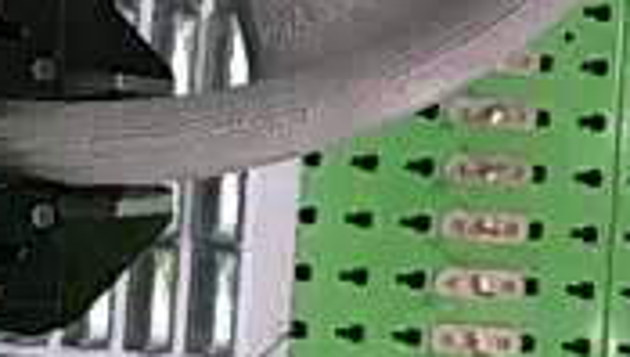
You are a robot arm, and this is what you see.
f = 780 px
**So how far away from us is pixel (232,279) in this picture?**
Its depth is about 0.552 m.

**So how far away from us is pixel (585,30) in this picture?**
Its depth is about 0.655 m.

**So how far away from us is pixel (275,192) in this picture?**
Its depth is about 0.609 m.

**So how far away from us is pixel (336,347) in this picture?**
Its depth is about 0.692 m.

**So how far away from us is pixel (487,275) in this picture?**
Its depth is about 0.666 m.

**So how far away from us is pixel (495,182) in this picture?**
Its depth is about 0.667 m.

